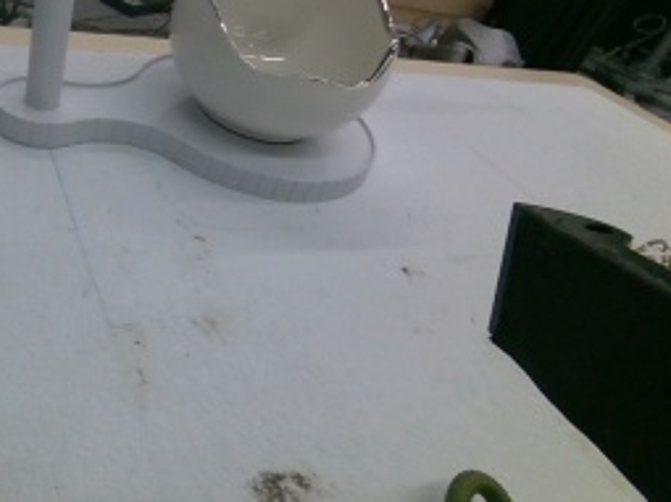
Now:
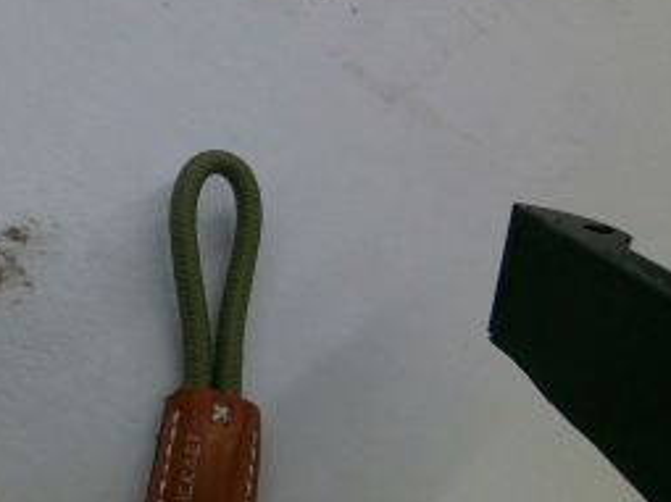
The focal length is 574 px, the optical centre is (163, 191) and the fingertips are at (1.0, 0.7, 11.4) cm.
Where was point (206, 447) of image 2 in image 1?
out of view
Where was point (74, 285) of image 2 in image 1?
out of view
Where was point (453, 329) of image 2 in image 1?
out of view
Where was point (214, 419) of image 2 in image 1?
out of view
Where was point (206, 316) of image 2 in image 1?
out of view
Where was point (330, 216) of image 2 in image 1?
out of view
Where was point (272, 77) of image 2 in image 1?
[507, 422]
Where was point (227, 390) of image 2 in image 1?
out of view
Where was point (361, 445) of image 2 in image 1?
out of view
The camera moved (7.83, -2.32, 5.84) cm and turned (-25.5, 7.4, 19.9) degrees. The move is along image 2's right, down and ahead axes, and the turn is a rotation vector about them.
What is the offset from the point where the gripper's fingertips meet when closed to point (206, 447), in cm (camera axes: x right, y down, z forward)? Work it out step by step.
Match in image 1: out of view, so can't triangulate
Depth ≈ 12.6 cm
Right of the camera = (x - centre x) × depth / focal length = (206 - 163) × 12.6 / 574 = 0.9 cm
Down from the camera = (y - centre y) × depth / focal length = (447 - 191) × 12.6 / 574 = 5.6 cm
Offset = (right, down, depth) - fingertips = (0.9, 5.6, 12.6) - (1.0, 0.7, 11.4) = (-0.1, 4.9, 1.2) cm
Would closing now pinch that exact spot? no
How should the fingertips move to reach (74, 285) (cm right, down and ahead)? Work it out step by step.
Match in image 1: out of view, so can't triangulate
Depth ≈ 15.9 cm
Right of the camera = (x - centre x) × depth / focal length = (74 - 163) × 15.9 / 574 = -2.5 cm
Down from the camera = (y - centre y) × depth / focal length = (285 - 191) × 15.9 / 574 = 2.6 cm
Offset = (right, down, depth) - fingertips = (-2.5, 2.6, 15.9) - (1.0, 0.7, 11.4) = (-3.5, 1.9, 4.5) cm
Would closing now pinch that exact spot? no
